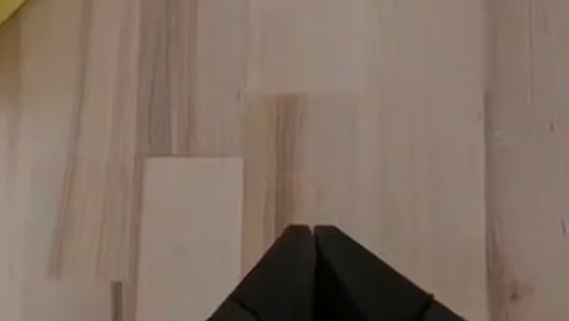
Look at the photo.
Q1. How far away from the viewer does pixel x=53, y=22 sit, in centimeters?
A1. It's 25.1 cm away.

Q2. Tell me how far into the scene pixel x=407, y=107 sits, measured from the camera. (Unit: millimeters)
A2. Approximately 229 mm.

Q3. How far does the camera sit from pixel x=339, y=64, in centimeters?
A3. 23.3 cm from the camera.

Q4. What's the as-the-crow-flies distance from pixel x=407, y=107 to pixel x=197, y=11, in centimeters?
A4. The distance is about 9.5 cm.

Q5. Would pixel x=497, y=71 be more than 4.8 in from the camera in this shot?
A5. yes

